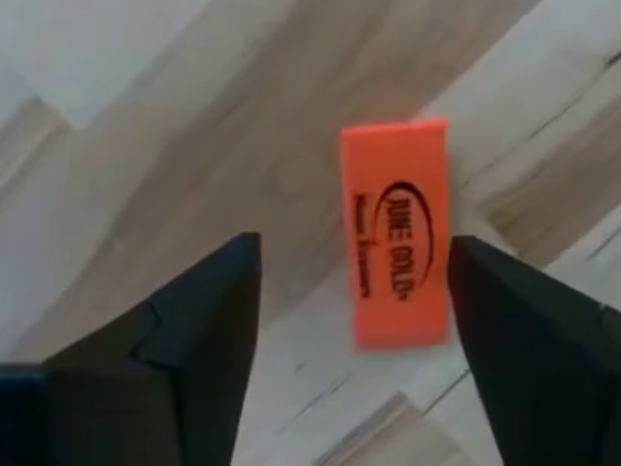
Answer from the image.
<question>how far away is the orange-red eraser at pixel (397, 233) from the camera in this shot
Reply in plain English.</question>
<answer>Depth: 108 millimetres.</answer>
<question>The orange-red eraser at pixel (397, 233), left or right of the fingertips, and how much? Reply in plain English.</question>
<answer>6 millimetres right or so.</answer>
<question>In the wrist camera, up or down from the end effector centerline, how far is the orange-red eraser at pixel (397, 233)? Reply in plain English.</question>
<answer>Shift 6 millimetres up to line up.</answer>
